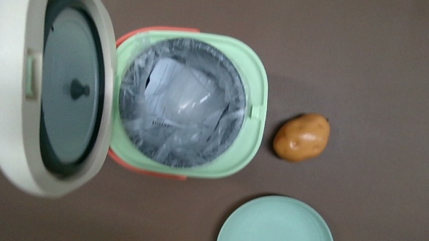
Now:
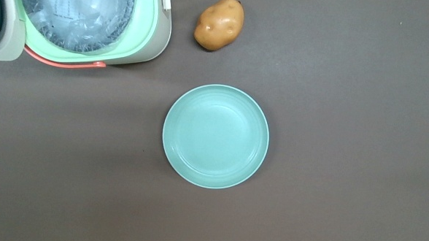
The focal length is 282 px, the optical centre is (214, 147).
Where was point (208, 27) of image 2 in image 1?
[293, 143]
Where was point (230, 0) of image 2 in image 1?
[319, 118]
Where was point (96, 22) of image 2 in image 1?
[193, 138]
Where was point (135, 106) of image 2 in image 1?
[190, 201]
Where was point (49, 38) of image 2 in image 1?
[139, 146]
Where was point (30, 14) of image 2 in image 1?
[124, 120]
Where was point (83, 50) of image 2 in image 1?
[173, 165]
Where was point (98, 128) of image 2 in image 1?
[145, 215]
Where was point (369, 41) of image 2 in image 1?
out of view
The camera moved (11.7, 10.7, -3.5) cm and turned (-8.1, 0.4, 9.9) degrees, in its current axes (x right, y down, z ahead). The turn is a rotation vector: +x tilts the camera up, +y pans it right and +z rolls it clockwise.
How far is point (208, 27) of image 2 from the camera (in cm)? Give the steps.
Match in image 1: (293, 143)
Lens distortion: small
With the camera's turn undone = (293, 143) rotated by (8.1, -0.4, -9.9) degrees = (287, 89)
Shift in x = 287 − 208 = 79 px
Pixels from centre = 287 − 214 = 73 px
Depth = (focal length × move right − pixels from centre × move ahead) / shift = (282 × 11.7 − 73 × (-3.5)) / 79 = (3299.4 − (-255.5)) / 79 = 3554.9 / 79 = 45.0 cm
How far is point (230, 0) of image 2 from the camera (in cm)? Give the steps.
Match in image 1: (319, 118)
Lens distortion: small
With the camera's turn undone = (319, 118) rotated by (8.1, -0.4, -9.9) degrees = (310, 59)
Shift in x = 310 − 230 = 80 px
Pixels from centre = 310 − 214 = 96 px
Depth = (focal length × move right − pixels from centre × move ahead) / shift = (282 × 11.7 − 96 × (-3.5)) / 80 = (3299.4 − (-336)) / 80 = 3635.4 / 80 = 45.4 cm
